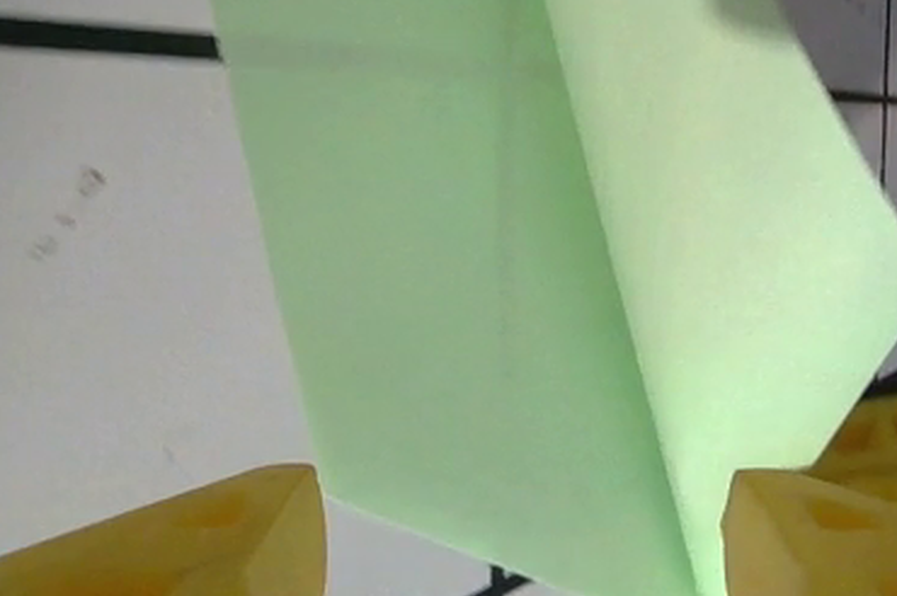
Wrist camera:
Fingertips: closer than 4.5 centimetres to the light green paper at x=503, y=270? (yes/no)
no
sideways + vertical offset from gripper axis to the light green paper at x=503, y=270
left: 0.3 centimetres; down: 2.6 centimetres
